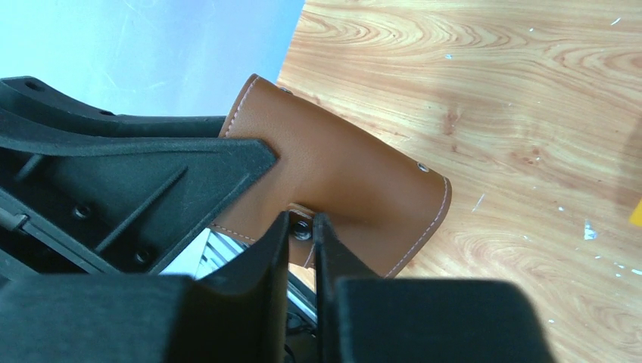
Q1. How far into the scene is the spot at column 302, row 333, counting from the camera? I need it in cm. Just the number.
A1. 44.2

Q2. What distance separates the spot at column 291, row 279 from the camera? I need it in cm. Just the number.
A2. 50.3

Q3. Looking at this photo, what's the depth of the spot at column 174, row 218? I need it in cm. Just the number.
A3. 13.7

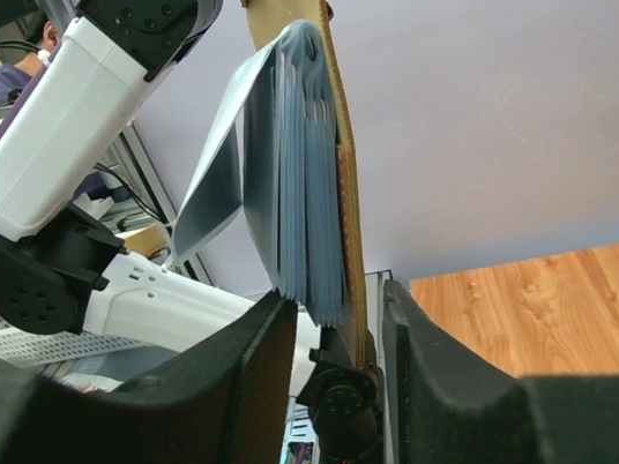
Q4. How far into the scene is the spot at column 507, row 9, counting from the camera? I need it in cm. Just the number.
A4. 57.0

Q5. What distance separates the spot at column 479, row 232 from the camera? I need it in cm. Just the number.
A5. 72.4

Q6. Looking at this photo, what's the depth of the spot at column 241, row 281? I need it in cm. Just the number.
A6. 82.3

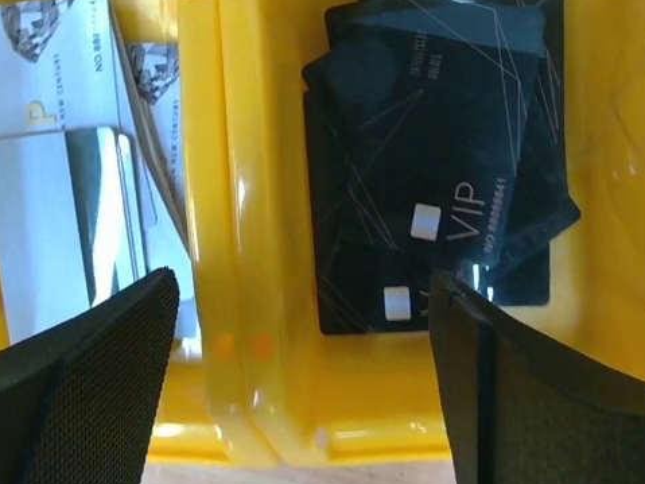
Q7. How far into the scene is the spot at column 544, row 209, counting from the camera? I need it in cm. Just the number.
A7. 19.2

Q8. What distance separates the spot at column 168, row 289 from the camera? I need it in cm. Just the number.
A8. 14.1

Q9. Looking at this photo, what's the depth of the spot at column 501, row 190? I need it in cm. Just the number.
A9. 19.0

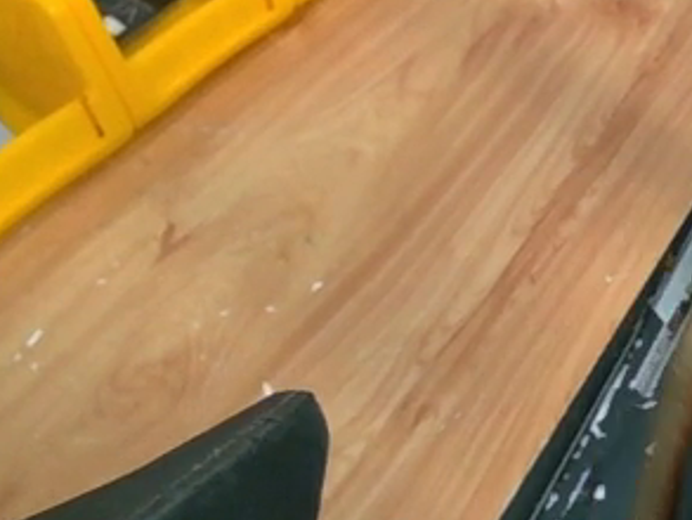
Q10. How far into the scene is the spot at column 664, row 13, counting from the camera? I need it in cm. Just the number.
A10. 69.1

Q11. What distance separates the spot at column 256, row 228 from the camera? I need it in cm. Just the number.
A11. 52.7

Q12. Looking at this photo, what's the depth of the spot at column 29, row 256? I need it in cm. Just the number.
A12. 49.5

